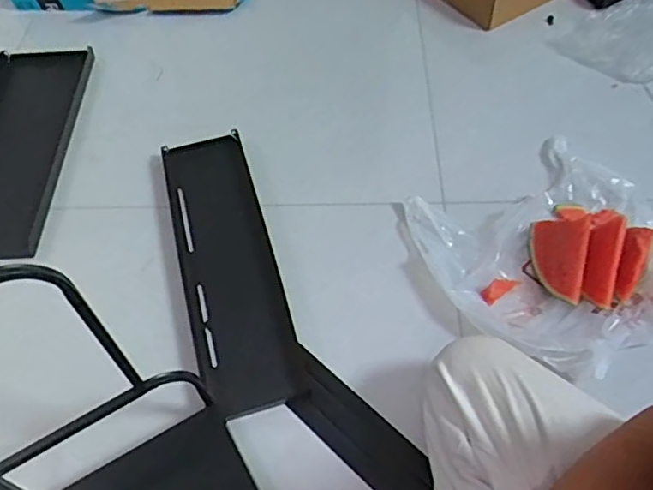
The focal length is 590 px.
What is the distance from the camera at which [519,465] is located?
1.857ft

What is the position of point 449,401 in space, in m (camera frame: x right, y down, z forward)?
(0.126, 0.161, 0.606)

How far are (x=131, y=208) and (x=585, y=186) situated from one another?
0.71 metres

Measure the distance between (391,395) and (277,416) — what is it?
0.14m

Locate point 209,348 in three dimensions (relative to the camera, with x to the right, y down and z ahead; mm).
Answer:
(-156, 138, 786)

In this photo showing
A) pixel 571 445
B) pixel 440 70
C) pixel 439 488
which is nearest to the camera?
pixel 571 445

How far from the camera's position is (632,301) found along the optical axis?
79.6cm

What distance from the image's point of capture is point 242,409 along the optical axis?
0.74m

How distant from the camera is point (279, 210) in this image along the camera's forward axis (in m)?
0.91

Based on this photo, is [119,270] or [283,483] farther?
[119,270]

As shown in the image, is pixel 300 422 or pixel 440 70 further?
pixel 440 70

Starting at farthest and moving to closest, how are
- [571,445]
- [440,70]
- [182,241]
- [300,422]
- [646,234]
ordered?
1. [440,70]
2. [182,241]
3. [646,234]
4. [300,422]
5. [571,445]

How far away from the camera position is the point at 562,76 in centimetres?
108.8

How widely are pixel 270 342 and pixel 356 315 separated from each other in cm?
12.2

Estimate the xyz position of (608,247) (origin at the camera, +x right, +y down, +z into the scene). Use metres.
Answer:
(0.370, 0.004, 0.774)

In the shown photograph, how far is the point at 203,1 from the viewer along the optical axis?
1.32m

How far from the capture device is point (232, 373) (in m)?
0.76

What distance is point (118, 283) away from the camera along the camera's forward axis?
2.707 feet

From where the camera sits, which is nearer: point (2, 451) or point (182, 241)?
point (2, 451)

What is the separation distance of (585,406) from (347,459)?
27.4 centimetres

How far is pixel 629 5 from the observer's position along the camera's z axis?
1147mm

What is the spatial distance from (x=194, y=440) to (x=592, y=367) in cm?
48.9

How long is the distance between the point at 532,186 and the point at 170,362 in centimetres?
83.0
